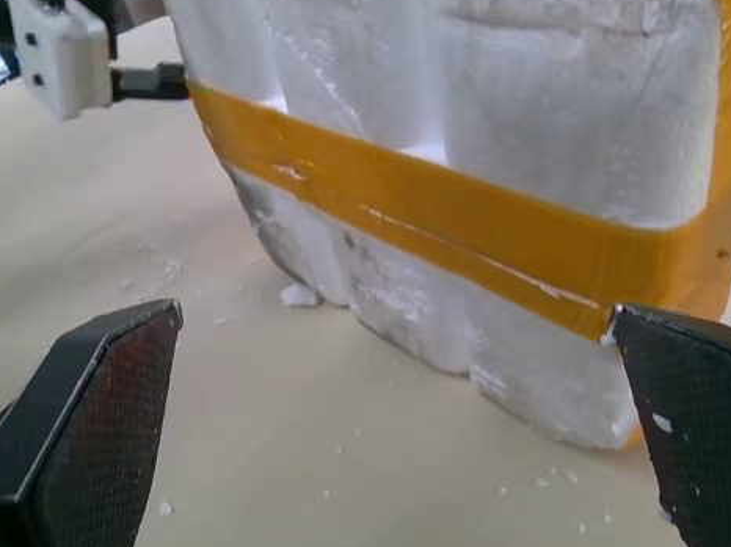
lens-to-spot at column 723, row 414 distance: 77 mm
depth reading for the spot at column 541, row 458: 273 mm
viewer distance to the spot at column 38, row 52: 279 mm
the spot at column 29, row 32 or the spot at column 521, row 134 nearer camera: the spot at column 521, row 134
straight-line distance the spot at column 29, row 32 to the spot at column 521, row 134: 235 mm
